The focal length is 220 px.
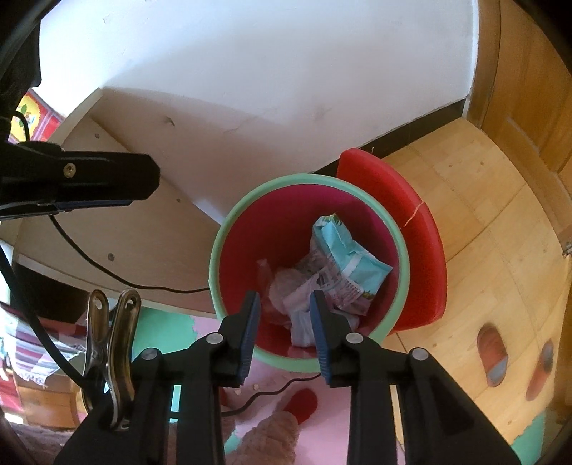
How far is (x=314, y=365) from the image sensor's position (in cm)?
19.8

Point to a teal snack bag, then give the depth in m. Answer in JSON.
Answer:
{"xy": [351, 259], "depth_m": 0.280}

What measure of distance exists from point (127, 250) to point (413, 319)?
0.421 meters

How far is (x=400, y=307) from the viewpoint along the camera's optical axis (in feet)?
0.688

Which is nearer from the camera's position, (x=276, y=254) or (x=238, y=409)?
(x=276, y=254)

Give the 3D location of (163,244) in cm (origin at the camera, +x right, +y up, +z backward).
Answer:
(-23.9, -0.6, -38.0)

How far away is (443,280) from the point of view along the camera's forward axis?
0.210 meters

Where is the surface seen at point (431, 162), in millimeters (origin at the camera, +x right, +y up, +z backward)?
(610, 330, -737)

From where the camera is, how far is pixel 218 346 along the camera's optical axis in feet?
0.275

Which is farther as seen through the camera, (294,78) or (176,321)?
(176,321)

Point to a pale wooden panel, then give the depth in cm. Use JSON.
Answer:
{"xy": [136, 236], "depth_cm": 30.6}

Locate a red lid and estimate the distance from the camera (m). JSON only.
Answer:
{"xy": [396, 200], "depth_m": 0.268}

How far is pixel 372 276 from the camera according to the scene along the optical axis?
0.273 m

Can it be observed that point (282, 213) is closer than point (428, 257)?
No

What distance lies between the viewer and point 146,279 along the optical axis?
29.1cm

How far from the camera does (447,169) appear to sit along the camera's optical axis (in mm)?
701

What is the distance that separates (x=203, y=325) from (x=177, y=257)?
514 millimetres

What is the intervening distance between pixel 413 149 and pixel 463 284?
59.7 centimetres

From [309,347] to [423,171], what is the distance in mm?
799

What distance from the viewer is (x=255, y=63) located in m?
0.375
